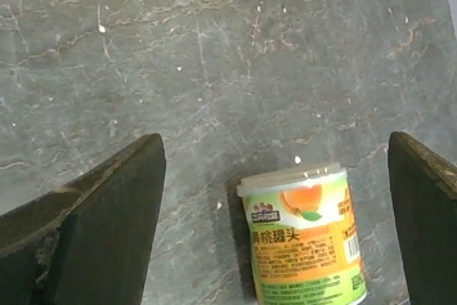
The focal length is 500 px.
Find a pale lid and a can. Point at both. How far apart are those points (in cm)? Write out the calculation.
Pale lid: at (307, 176), depth ≈ 31.7 cm
Can: at (307, 264), depth ≈ 30.7 cm
Gap in the image plane ≈ 5.2 cm
Depth gap = 31.7 - 30.7 = 1.0 cm
Straight-line distance = √(gap in the image plane² + depth gap²) = √(5.2² + 1.0²) = 5.3 cm
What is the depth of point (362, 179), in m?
0.492
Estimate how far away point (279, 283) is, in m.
0.311
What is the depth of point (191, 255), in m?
0.315
